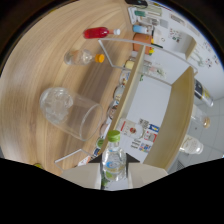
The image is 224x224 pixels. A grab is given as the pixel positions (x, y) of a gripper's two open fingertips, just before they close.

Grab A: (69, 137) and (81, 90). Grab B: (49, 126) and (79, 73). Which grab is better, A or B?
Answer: A

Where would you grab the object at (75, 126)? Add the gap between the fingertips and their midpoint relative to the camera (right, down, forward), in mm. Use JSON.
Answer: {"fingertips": [[67, 138], [88, 93]], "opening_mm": 83, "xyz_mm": [-56, 5, 133]}

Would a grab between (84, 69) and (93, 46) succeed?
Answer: Yes

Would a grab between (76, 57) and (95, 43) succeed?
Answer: No

